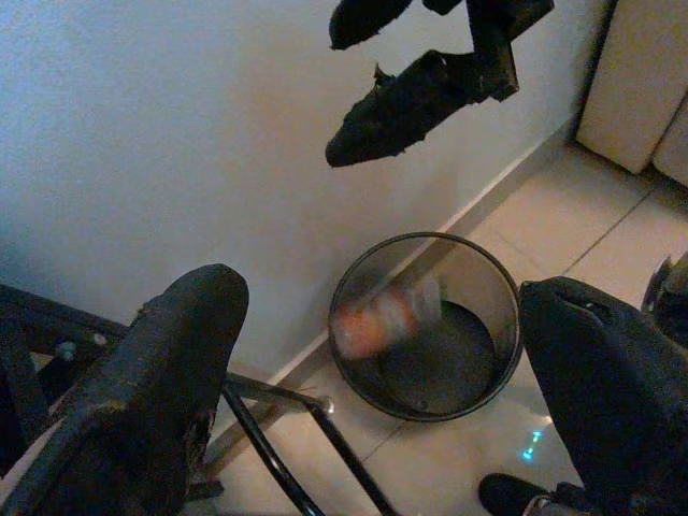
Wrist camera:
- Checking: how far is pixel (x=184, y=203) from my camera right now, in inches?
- around 15.3 in
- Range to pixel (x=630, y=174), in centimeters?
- around 88.9 cm
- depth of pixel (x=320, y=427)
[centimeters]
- around 78.1 cm
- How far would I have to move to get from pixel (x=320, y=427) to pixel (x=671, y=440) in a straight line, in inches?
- around 30.6 in
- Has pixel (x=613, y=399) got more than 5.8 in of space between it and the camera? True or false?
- false
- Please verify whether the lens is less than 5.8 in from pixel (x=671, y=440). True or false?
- true
